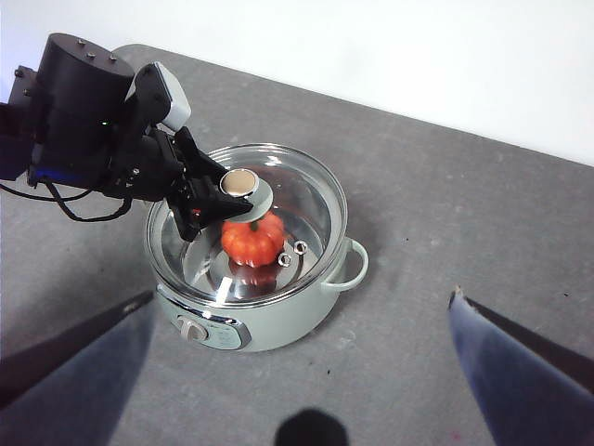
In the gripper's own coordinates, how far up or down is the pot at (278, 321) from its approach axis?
19.8 cm down

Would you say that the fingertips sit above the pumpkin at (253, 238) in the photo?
No

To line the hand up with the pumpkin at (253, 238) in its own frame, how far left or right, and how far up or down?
6.2 cm left, 13.4 cm down

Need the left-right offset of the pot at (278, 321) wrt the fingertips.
2.7 cm left

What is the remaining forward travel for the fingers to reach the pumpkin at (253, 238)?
Approx. 35.9 cm

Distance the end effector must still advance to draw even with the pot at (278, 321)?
Approx. 27.7 cm

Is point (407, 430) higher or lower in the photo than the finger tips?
Lower

